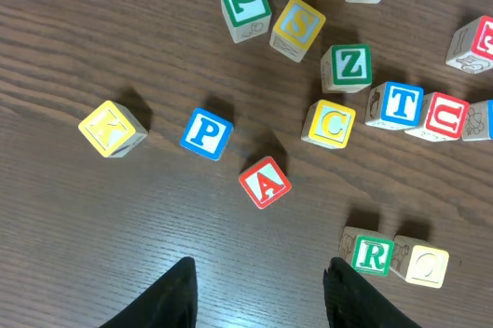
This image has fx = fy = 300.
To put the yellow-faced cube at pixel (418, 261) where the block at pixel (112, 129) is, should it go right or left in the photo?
left
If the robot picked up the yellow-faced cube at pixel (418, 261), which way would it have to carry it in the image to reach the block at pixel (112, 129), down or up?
up
